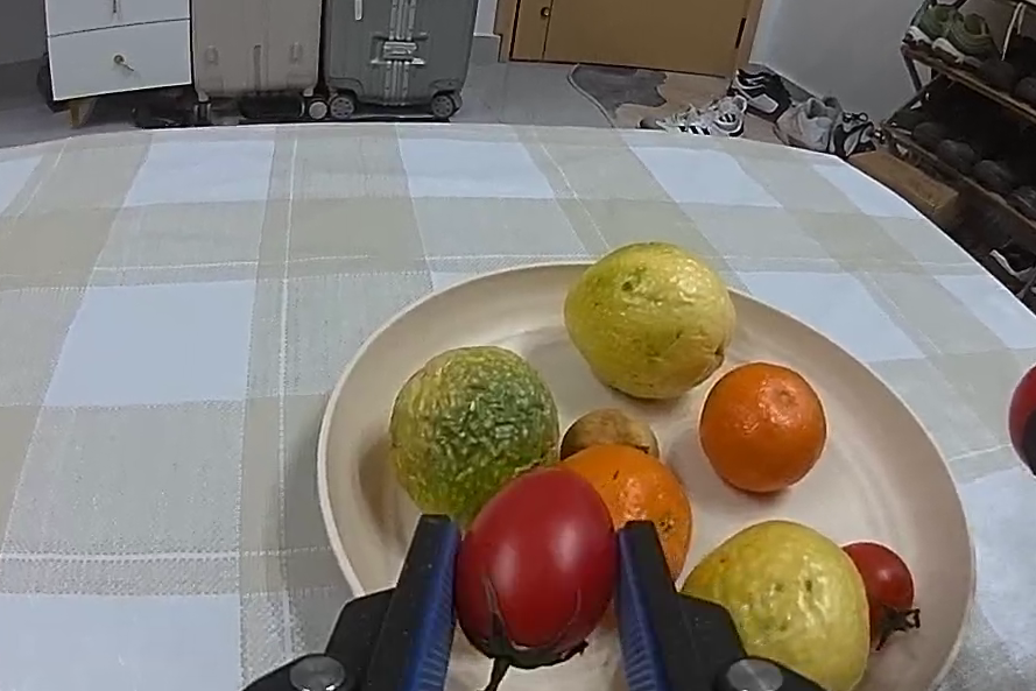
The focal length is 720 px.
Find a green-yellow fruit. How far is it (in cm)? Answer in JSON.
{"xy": [473, 427], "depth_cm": 17.1}
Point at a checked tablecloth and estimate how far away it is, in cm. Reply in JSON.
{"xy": [87, 439], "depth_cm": 19.7}
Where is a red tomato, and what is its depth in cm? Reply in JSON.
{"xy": [537, 568], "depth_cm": 10.7}
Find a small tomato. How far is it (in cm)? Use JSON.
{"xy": [887, 590], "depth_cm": 16.7}
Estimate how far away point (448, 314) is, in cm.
24.3
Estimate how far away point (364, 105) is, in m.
1.55
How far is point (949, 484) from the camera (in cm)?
20.5
